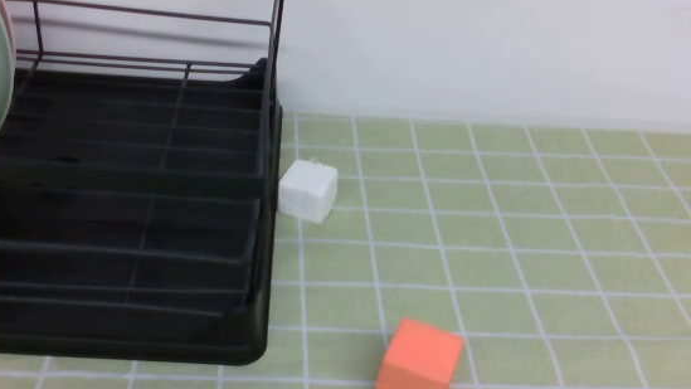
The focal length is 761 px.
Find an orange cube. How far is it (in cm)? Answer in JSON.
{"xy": [419, 369], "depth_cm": 41.4}
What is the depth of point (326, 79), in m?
0.71
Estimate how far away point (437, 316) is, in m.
0.51
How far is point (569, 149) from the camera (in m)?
0.69
